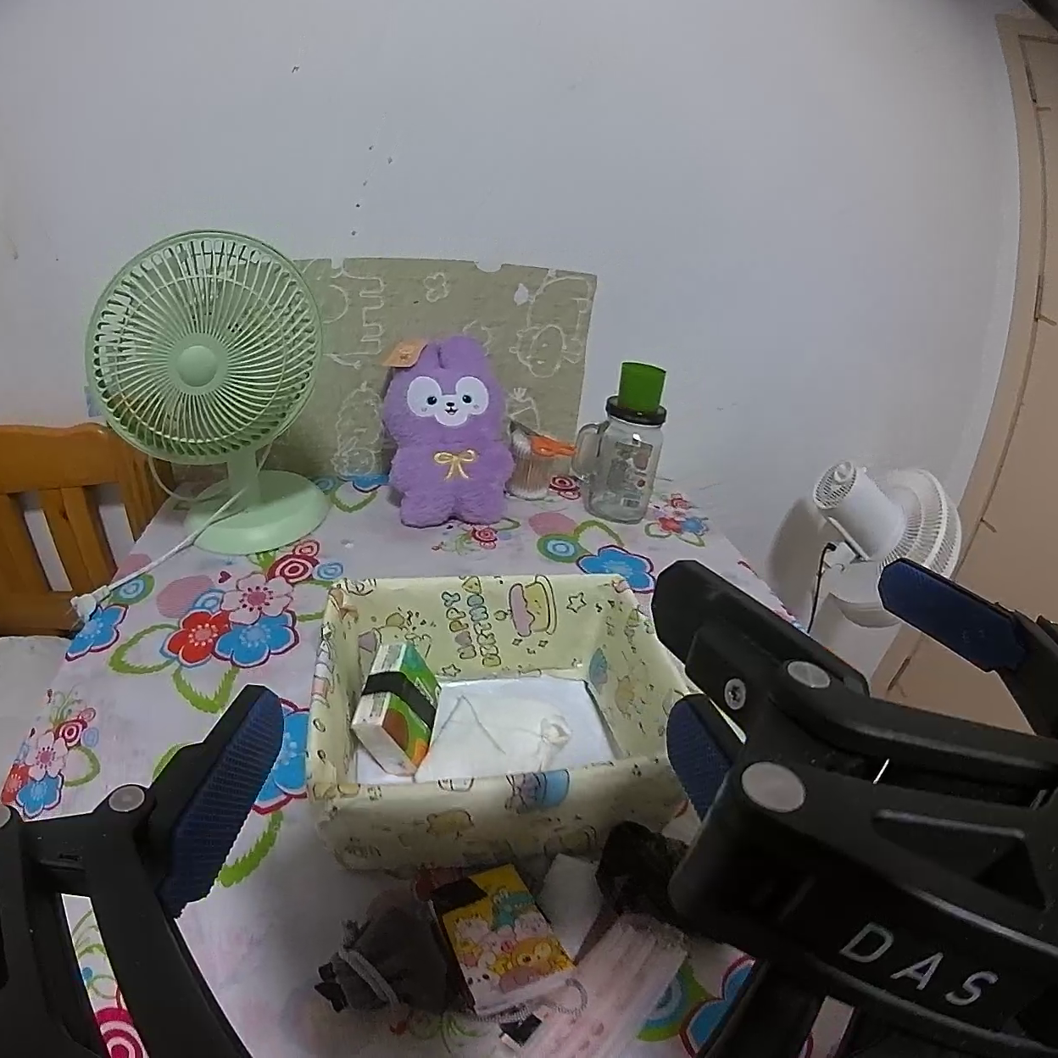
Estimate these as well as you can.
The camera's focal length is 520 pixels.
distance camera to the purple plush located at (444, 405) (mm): 552
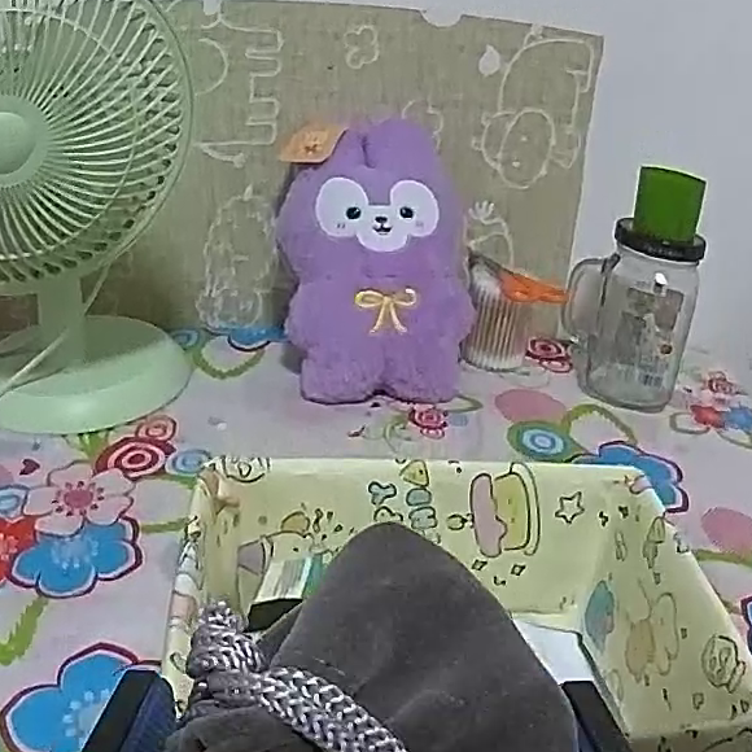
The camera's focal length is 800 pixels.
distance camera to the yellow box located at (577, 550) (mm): 356
